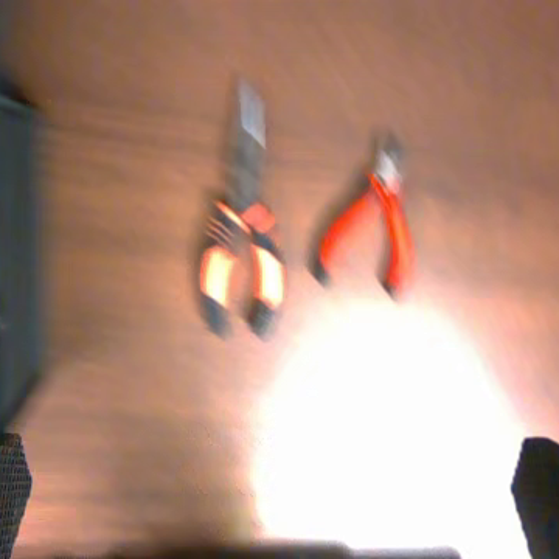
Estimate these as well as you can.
camera-to-pliers at (x=241, y=219) distance	13.6 in
the pliers at (x=241, y=219) side-to-side offset from the fingertips	Left 0.8 in
